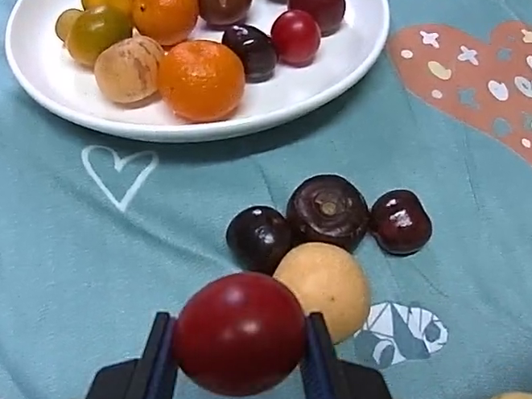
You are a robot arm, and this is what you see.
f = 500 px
Q1. Of the statements the red fruit near (238, 333) is nearer or the dark purple round fruit near (399, 220) is nearer, regarding closeness to the lens, which one holds?
A1. the red fruit is nearer

Q2. If a scanner moves across this frame right to left, which of the red cherry tomato near (297, 35) or the dark purple round fruit near (399, 220) gets scanned earlier?
A2. the dark purple round fruit

Q3. If the robot grabbed the red cherry tomato near (297, 35) when it meant to grab the dark purple round fruit near (399, 220), did it err to the right or left?
A3. left

Q4. If the photo is revealed on screen with a downward wipe, which of the red cherry tomato near (297, 35) or the dark purple round fruit near (399, 220) shows up first?
A4. the red cherry tomato

Q5. If an editor dragged the two together until they overlapped, respecting occlusion by depth, which of the red cherry tomato near (297, 35) or the red fruit near (238, 333) would get covered?
A5. the red cherry tomato

